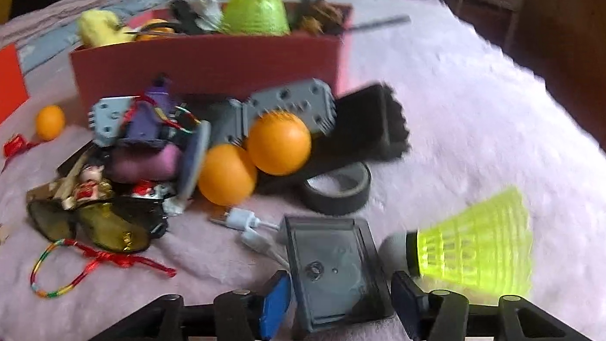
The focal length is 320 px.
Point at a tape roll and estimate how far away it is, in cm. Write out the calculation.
Pixel: (341, 191)
Endpoints: (305, 204), (370, 182)
Size in the image = sqrt((370 - 305)^2 + (204 - 182)^2) = 69 px
True size ≈ 4.5 cm
Depth = focal length * true size / size in the image = 320 * 4.5 / 69 = 20.9 cm
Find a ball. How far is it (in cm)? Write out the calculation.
Pixel: (278, 142)
Endpoints: (246, 143), (311, 143)
Size in the image = 311 - 246 = 65 px
True size ≈ 4.0 cm
Depth = focal length * true size / size in the image = 320 * 4.0 / 65 = 19.7 cm
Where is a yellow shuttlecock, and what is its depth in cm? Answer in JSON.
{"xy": [255, 11], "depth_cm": 21.3}
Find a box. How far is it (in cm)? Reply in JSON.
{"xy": [211, 63], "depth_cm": 21.5}
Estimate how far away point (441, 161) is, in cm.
26.2
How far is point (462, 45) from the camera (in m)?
0.603
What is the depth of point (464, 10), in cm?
136.2
